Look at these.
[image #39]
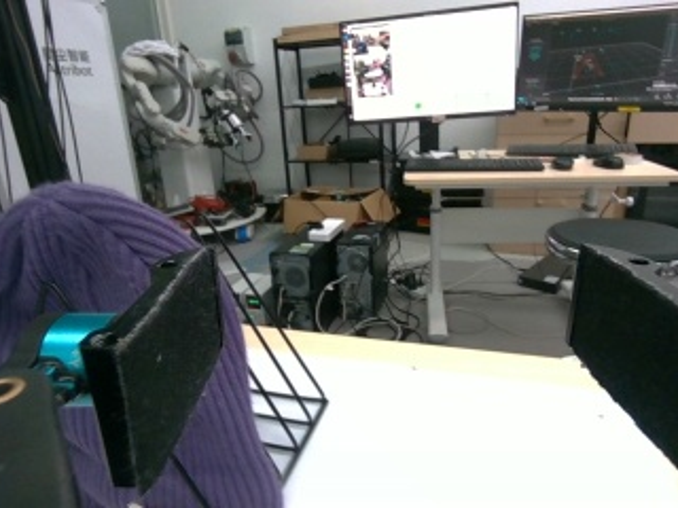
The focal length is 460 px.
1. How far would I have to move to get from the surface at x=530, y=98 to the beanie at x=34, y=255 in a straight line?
68.4 inches
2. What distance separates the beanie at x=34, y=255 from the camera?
9.9 inches
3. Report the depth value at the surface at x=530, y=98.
65.0 inches
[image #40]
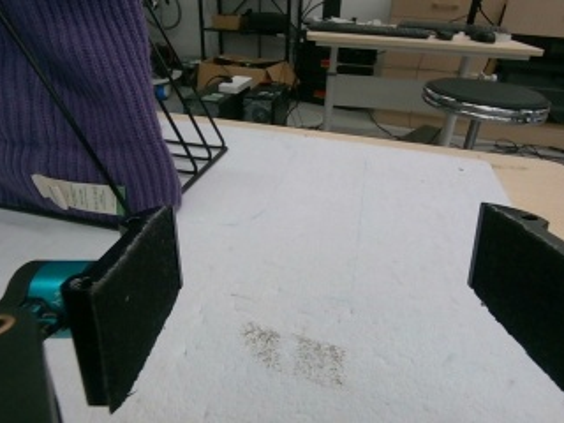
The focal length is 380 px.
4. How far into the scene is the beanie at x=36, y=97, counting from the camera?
9.5 inches
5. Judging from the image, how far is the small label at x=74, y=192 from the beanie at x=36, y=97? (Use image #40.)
2.5 inches
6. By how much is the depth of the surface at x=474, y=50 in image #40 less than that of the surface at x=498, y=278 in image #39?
38.6 inches
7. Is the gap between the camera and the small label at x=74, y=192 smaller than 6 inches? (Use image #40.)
no
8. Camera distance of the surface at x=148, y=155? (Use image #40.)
9.8 inches
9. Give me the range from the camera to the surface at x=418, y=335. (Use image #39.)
69.3 inches
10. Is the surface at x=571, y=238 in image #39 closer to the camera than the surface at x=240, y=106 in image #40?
yes
